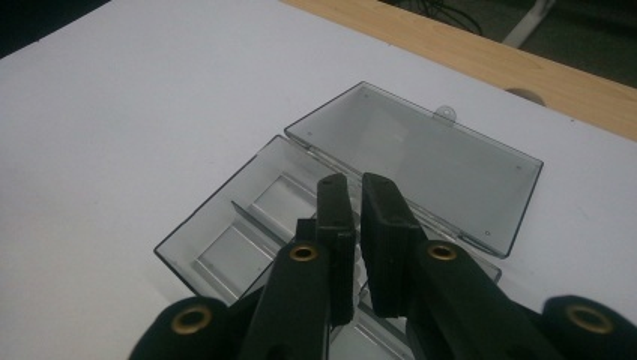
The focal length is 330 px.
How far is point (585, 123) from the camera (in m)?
0.29
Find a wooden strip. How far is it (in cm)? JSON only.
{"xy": [595, 101], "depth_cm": 31.7}
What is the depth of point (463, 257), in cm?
6.8
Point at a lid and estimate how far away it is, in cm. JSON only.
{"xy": [464, 177], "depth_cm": 27.1}
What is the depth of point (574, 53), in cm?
140.8
